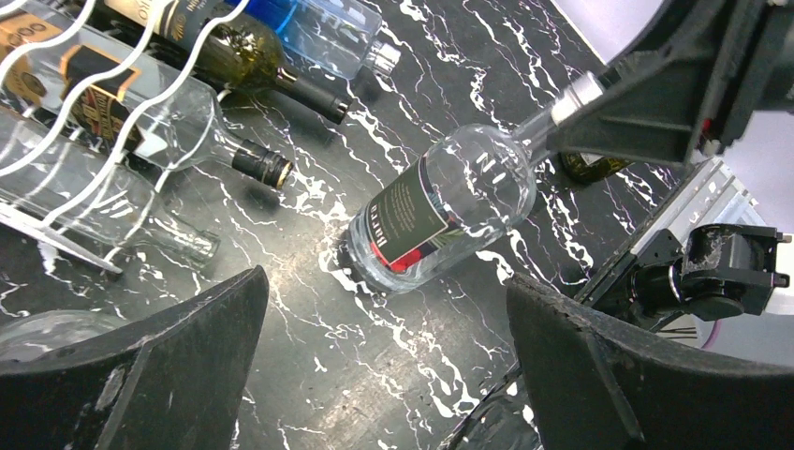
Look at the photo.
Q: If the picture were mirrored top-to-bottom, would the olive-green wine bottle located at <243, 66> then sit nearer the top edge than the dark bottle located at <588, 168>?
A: no
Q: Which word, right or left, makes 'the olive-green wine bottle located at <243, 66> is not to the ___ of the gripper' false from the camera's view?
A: left
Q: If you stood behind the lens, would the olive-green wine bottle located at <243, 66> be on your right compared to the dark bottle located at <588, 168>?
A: no
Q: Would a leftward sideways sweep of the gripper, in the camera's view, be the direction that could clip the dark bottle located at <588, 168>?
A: no
